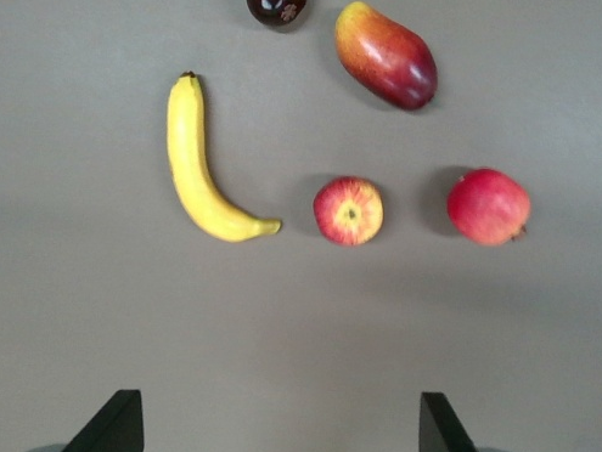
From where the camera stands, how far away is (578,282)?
1.735 ft

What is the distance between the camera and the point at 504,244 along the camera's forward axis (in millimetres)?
526

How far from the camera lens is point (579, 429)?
0.566m

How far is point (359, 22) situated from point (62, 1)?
0.314 meters

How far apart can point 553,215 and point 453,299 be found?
14.5 cm

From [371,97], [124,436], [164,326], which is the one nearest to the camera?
[124,436]

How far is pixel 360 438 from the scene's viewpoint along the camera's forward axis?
589 millimetres

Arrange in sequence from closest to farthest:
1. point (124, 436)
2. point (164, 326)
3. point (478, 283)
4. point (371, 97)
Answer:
1. point (124, 436)
2. point (371, 97)
3. point (478, 283)
4. point (164, 326)

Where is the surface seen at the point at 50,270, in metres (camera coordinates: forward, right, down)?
(0.569, -0.302, 0.054)

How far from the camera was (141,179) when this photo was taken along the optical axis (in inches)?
21.23

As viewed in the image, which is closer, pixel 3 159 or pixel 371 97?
pixel 371 97

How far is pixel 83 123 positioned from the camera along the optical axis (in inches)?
20.86

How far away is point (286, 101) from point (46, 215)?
0.310 metres

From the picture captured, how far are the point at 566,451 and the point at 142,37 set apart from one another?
70.0 centimetres

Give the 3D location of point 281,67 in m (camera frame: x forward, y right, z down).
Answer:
(0.504, -0.021, -0.168)

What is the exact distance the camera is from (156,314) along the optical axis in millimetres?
573

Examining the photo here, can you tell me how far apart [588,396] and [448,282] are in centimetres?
23.0

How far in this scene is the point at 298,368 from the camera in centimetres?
57.6

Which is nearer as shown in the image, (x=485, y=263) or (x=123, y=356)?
(x=485, y=263)

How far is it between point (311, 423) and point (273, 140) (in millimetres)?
354

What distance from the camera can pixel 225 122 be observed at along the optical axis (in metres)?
0.520

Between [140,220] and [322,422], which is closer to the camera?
[140,220]

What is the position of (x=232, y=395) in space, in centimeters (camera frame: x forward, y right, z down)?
(59.0, -8.6, 21.4)
